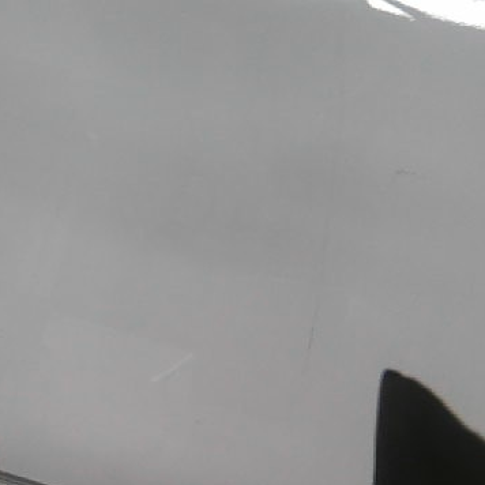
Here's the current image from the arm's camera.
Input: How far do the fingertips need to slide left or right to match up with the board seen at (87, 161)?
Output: Around 4.7 centimetres left.
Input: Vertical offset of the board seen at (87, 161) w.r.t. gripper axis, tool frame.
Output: Offset is 0.4 centimetres up.
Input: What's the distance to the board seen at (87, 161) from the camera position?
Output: Somewhere near 33.5 centimetres.
